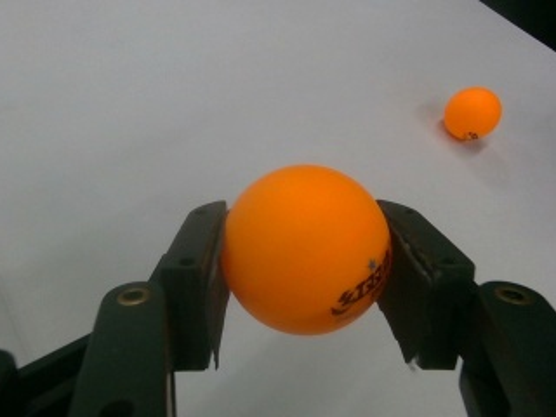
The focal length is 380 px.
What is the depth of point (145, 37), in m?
0.287
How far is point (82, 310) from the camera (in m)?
0.170
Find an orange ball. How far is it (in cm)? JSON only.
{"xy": [306, 256], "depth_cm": 6.7}
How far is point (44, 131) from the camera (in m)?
0.220
